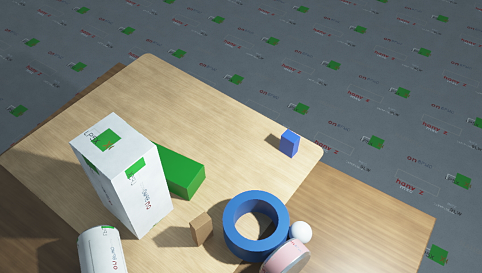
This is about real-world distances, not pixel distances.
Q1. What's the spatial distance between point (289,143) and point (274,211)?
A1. 151 mm.

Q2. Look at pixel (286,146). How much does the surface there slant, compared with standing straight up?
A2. 0°.

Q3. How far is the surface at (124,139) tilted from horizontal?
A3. 0°.

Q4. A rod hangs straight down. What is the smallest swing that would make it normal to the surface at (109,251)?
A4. 34°.

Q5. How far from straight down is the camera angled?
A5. 39°.

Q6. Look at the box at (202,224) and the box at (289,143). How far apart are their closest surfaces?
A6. 221 mm.

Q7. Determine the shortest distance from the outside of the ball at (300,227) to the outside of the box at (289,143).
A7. 149 mm.

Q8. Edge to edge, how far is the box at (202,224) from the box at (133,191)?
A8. 70 mm.

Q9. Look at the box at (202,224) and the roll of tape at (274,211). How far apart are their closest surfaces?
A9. 18 mm.

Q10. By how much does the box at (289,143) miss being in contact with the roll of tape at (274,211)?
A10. 120 mm.

